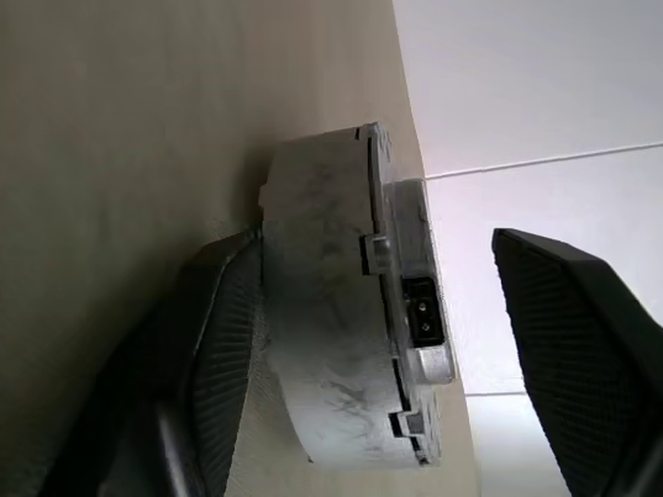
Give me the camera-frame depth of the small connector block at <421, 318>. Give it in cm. 10.6 cm
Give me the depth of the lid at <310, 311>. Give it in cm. 10.2 cm
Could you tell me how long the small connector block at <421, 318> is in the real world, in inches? 0.6 in
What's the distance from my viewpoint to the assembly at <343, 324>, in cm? 10.0 cm
